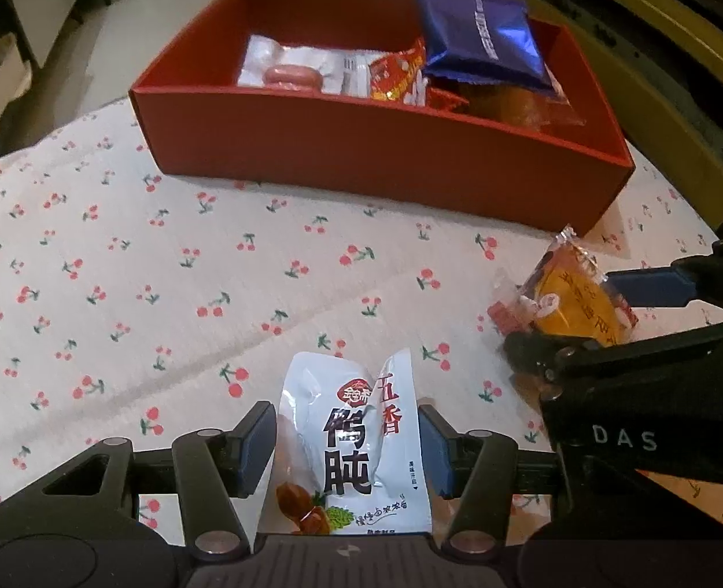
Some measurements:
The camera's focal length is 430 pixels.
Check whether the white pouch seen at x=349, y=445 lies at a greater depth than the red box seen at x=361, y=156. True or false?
False.

